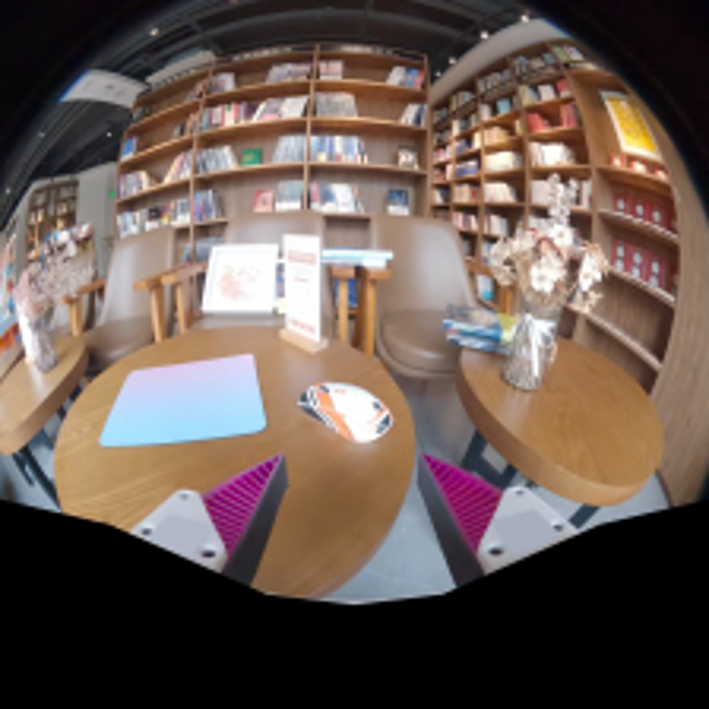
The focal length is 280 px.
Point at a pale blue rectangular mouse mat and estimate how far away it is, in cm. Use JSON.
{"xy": [185, 400], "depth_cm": 35.1}
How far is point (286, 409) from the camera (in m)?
0.362
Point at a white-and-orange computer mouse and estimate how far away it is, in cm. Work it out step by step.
Pixel: (346, 413)
Endpoints: (314, 386), (383, 432)
Size in the image = √((383 − 314)² + (432 − 386)²) = 83 px
Actual size ≈ 10.5 cm
Distance = focal length × actual size ÷ size in the image = 280 × 10.5 ÷ 83 = 35.4 cm
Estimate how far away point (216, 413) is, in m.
0.337
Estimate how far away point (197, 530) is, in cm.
6.9
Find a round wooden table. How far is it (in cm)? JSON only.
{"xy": [191, 476], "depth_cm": 24.2}
